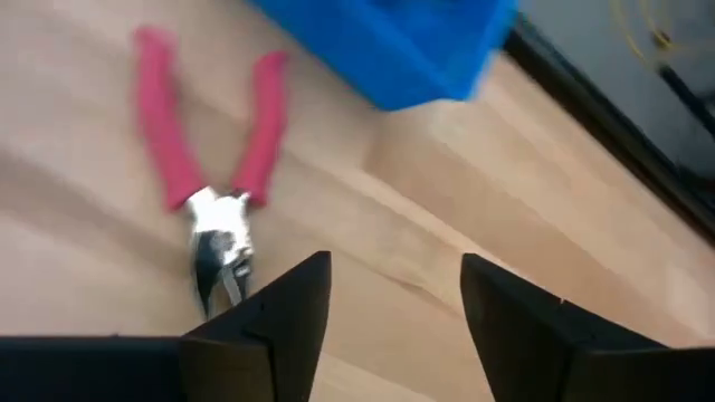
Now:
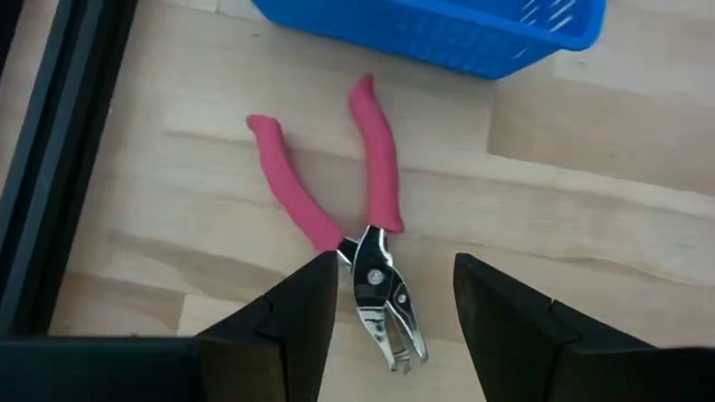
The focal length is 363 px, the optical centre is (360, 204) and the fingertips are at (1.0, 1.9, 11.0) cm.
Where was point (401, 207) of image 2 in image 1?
[271, 183]
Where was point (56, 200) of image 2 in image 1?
out of view
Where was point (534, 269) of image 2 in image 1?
[372, 283]
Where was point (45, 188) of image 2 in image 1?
out of view
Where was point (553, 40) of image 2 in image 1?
[441, 84]
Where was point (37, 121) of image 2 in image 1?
out of view
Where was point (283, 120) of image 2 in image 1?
[180, 49]
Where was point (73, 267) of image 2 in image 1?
out of view
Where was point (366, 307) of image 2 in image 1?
[201, 271]
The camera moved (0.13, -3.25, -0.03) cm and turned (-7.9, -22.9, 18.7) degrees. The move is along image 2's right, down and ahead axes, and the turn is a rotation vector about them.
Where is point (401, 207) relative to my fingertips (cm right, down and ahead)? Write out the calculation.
Match in image 1: (271, 183)
Lens distortion: small
Corrected for the turn = (271, 183) rotated by (7.9, 22.9, -18.7) degrees = (405, 139)
Parallax in y = 139 − 207 = -68 px
Pixels from centre = 139 − 204 = -65 px
Depth = (focal length × move down − pixels from centre × move ahead) / parallax = (363 × (-3.25) − (-65) × (-0.03)) / (-68) = (-1179.75 − 1.95) / (-68) = -1181.7 / (-68) = 17.4 cm
Right of the camera = (x − centre x) × depth / focal length = (401 − 360) × 17.4 / 363 = 2.0 cm
Down from the camera = (y − centre y) × depth / focal length = (207 − 204) × 17.4 / 363 = 0.1 cm
Offset = (right, down, depth) − fingertips = (2.0, 0.1, 17.4) − (1.0, 1.9, 11.0) = (1.0, -1.8, 6.4) cm
Between the fingers? no
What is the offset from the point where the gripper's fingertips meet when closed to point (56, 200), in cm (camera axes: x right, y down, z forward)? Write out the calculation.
Match in image 1: out of view, so can't triangulate
Depth ≈ 16.4 cm
Right of the camera ≈ -14.0 cm
Down from the camera ≈ -0.2 cm
Offset = (right, down, depth) − fingertips = (-14.0, -0.2, 16.4) − (1.0, 1.9, 11.0) = (-15.0, -2.1, 5.4) cm
Between the fingers? no
